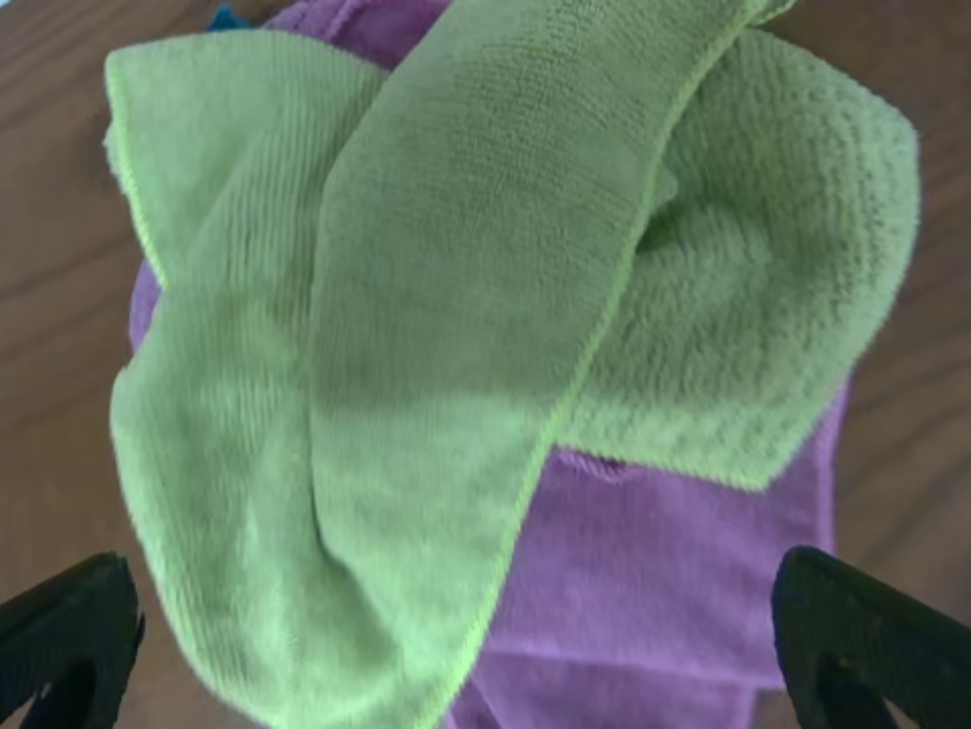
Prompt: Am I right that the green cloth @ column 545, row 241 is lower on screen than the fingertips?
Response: no

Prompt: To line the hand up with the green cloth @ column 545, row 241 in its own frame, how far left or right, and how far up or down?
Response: right by 0.022 m; up by 0.036 m

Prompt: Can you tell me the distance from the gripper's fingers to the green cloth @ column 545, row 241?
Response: ~0.080 m

